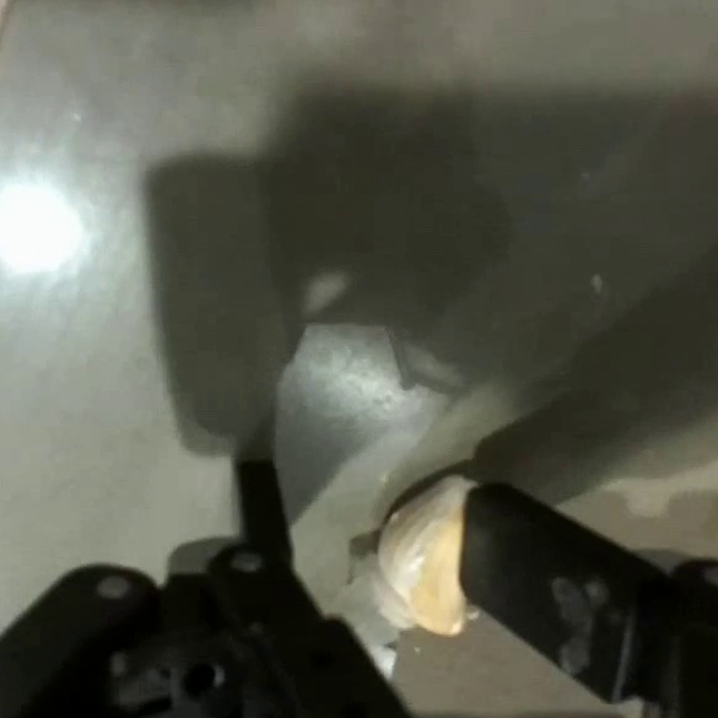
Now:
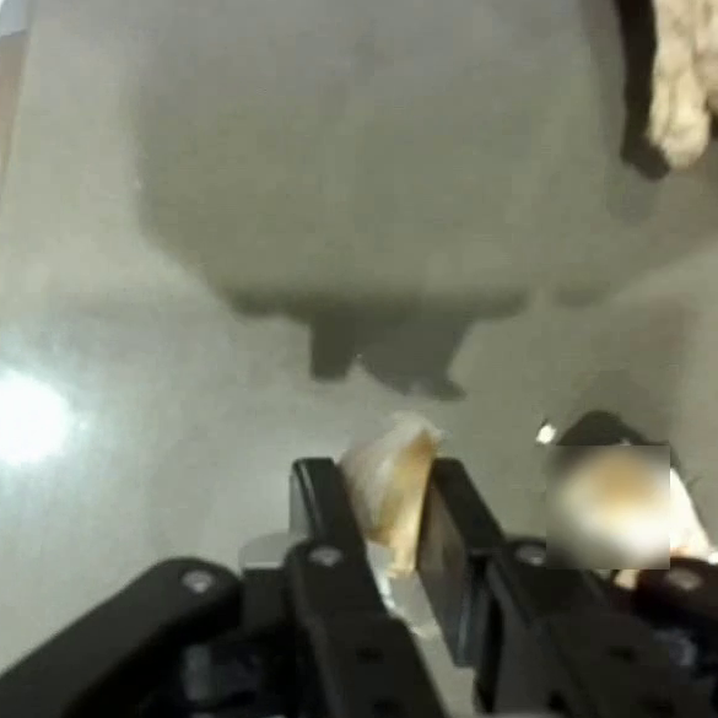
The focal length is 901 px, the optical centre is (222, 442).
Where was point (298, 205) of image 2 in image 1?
out of view
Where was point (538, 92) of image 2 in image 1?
out of view
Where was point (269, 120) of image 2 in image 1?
out of view
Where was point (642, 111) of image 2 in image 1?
out of view
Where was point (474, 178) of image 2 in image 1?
out of view
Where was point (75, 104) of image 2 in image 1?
out of view
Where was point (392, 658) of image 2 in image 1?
on the gripper
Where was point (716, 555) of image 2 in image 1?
out of view
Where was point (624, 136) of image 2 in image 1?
out of view
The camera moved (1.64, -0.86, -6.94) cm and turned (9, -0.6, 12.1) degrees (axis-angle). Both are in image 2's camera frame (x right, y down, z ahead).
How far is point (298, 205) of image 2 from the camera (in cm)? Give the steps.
Same point in image 1: out of view, so can't triangulate
Depth by eye: about 19.8 cm
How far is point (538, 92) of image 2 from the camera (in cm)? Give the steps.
Same point in image 1: out of view, so can't triangulate
Depth by eye: about 19.1 cm
